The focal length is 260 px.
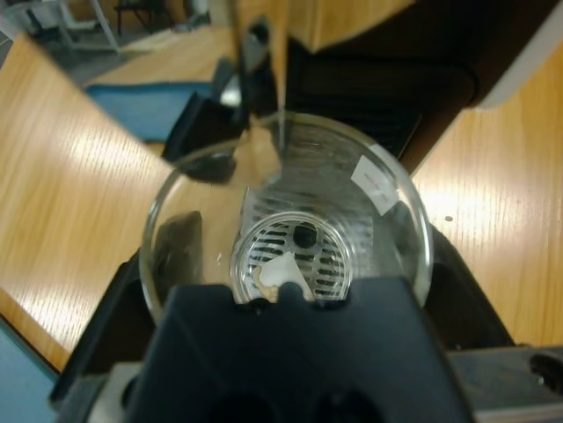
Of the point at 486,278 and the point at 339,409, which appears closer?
the point at 339,409

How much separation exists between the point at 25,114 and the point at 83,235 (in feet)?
0.50

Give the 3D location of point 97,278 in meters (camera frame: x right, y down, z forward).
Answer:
(-0.144, 0.038, 0.198)

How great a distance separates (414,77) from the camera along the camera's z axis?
0.06 m

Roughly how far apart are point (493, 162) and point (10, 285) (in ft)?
1.24

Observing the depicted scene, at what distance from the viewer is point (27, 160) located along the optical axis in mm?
232

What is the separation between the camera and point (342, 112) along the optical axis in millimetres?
69

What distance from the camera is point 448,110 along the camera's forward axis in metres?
0.06

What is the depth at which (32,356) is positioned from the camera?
0.19m

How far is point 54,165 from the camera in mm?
226

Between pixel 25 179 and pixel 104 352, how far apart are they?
10.15 inches

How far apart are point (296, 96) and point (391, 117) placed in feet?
0.08

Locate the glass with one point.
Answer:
[286, 216]

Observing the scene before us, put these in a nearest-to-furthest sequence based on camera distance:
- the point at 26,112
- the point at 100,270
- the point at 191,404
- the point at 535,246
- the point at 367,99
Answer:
the point at 191,404, the point at 367,99, the point at 535,246, the point at 100,270, the point at 26,112

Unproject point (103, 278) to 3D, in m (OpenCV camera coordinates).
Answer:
(-0.139, 0.038, 0.197)

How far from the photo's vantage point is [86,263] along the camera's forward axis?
201 mm

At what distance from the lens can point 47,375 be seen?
0.18m

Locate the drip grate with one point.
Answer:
(297, 254)

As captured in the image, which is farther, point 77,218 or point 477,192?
point 77,218
